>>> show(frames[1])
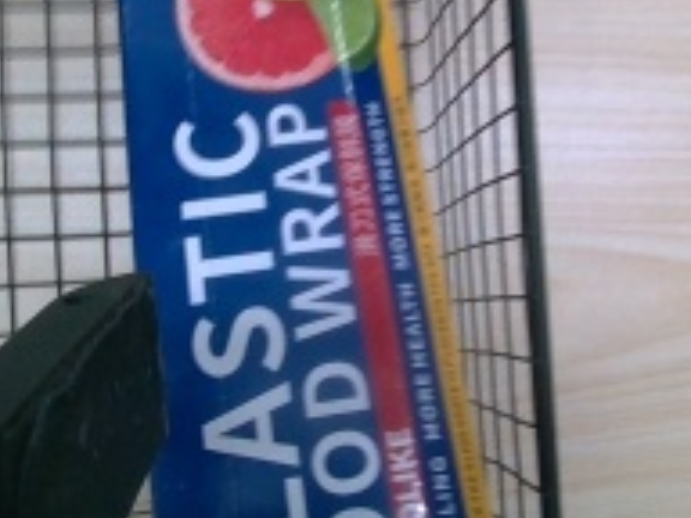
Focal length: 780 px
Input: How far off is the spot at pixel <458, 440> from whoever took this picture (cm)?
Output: 11.9
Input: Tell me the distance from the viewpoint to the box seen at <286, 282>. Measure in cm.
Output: 12.4
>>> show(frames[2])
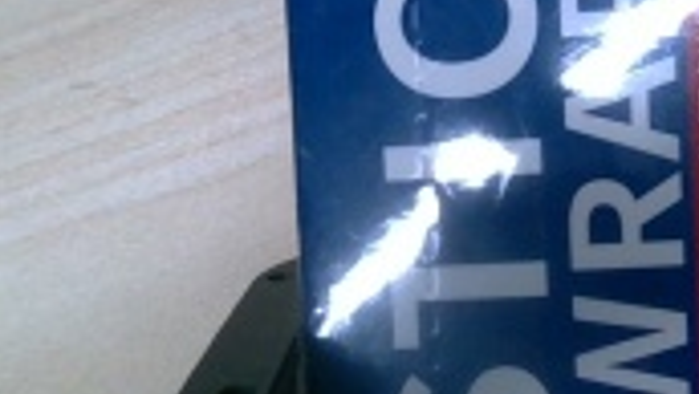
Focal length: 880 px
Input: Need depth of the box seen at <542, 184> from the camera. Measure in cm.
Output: 7.0
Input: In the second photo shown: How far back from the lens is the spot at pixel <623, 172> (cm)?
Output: 6.9
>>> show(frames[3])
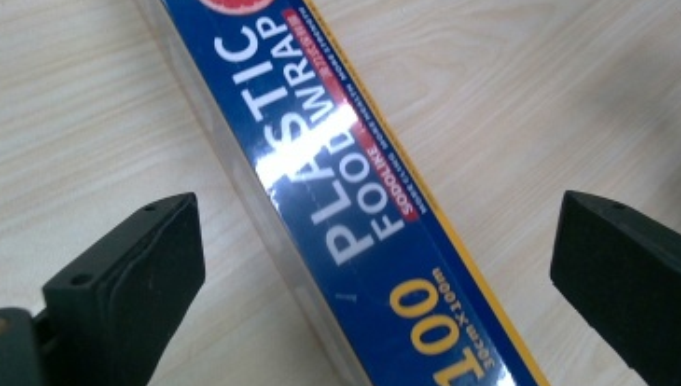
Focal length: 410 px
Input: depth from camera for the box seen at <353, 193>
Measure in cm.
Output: 12.9
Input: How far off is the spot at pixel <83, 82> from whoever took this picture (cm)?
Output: 16.5
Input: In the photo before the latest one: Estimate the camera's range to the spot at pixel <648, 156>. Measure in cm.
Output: 6.9
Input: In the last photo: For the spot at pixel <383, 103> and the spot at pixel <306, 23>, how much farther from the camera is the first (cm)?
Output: 6.5
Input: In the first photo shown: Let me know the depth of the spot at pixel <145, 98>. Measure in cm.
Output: 13.4
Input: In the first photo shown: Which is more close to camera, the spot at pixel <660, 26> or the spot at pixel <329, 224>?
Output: spot at pixel <329, 224>
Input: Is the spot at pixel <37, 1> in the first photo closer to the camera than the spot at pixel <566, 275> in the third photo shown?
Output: no
